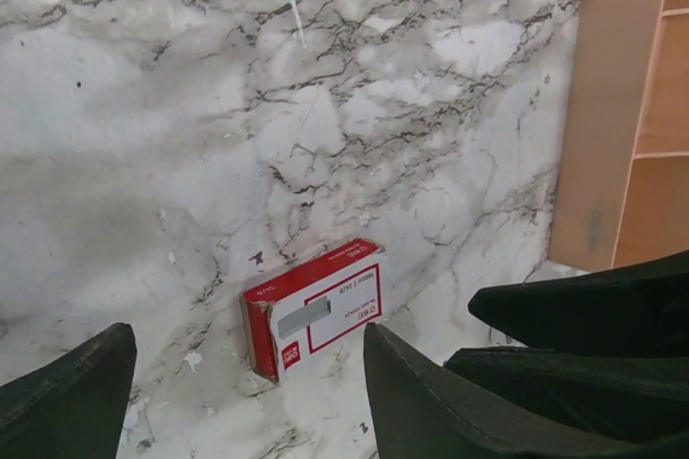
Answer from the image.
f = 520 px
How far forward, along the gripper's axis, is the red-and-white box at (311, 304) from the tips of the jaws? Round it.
4 cm
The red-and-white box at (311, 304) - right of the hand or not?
yes
